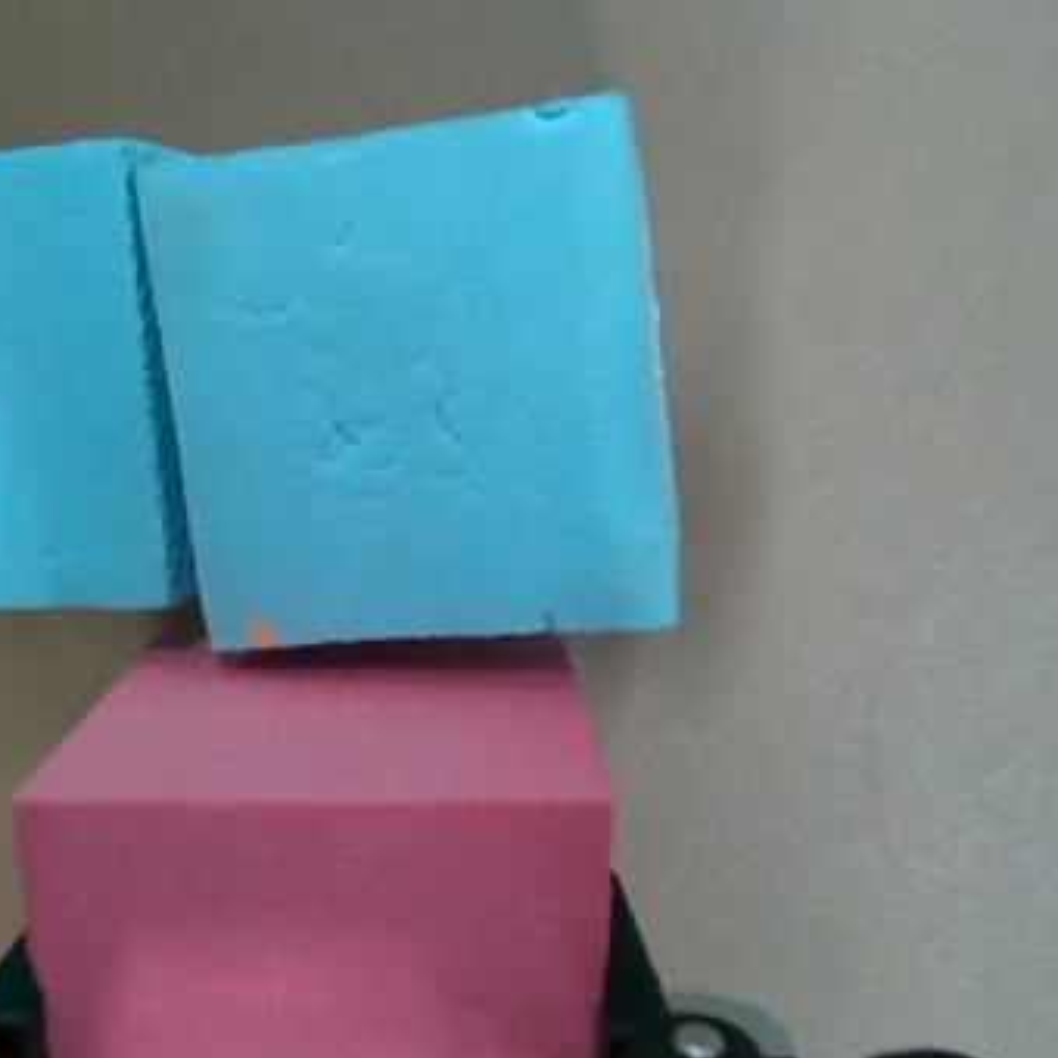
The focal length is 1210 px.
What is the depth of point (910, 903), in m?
0.20
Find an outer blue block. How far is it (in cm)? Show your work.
Position in the image: (406, 322)
Opposite edges: (382, 133), (452, 633)
Size in pixels = √((452 − 382)² + (633 − 133)²) = 505 px
Real size ≈ 5.7 cm
Depth = focal length × real size ÷ size in pixels = 1210 × 5.7 ÷ 505 = 13.7 cm
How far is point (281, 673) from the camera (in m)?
0.15
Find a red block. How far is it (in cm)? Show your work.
Position in the image: (318, 875)
Opposite edges: (32, 941), (605, 941)
Size in pixels = 605 − 32 = 573 px
Real size ≈ 5.7 cm
Depth = focal length × real size ÷ size in pixels = 1210 × 5.7 ÷ 573 = 12.0 cm
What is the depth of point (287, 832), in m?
0.12
